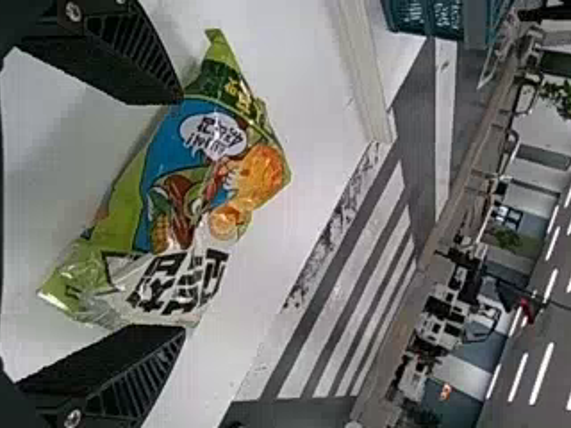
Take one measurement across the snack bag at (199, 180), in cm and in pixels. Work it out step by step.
True size ≈ 19.9 cm
Edges: (105, 326), (254, 97)
Size in pixels = √((254 - 105)² + (326 - 97)²) = 273 px
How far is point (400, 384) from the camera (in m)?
8.48
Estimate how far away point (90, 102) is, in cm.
25.7
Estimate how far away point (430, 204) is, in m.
5.66
